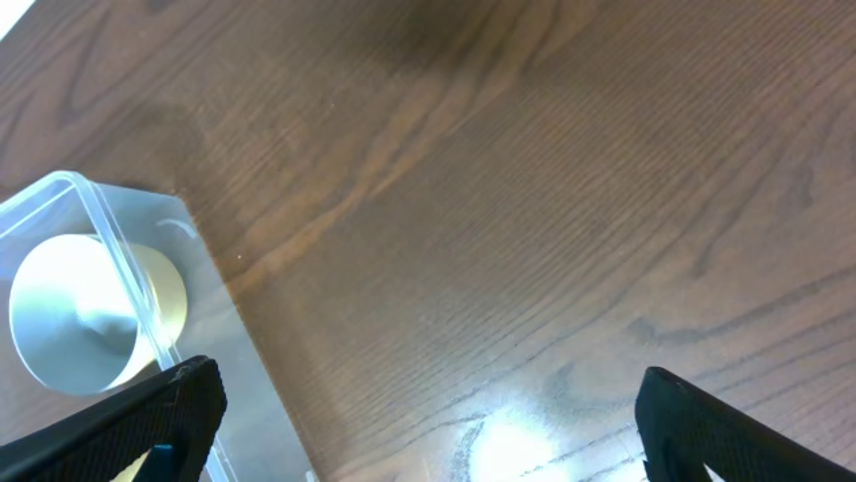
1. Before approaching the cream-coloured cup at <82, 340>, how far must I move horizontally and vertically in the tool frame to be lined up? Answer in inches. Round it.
Left by 11 in; down by 6 in
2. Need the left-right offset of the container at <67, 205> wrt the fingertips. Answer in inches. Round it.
Left by 10 in
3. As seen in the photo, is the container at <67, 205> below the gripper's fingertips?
No
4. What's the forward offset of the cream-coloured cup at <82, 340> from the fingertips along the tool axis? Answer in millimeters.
215 mm
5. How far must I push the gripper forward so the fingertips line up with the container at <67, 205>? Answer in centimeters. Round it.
21 cm
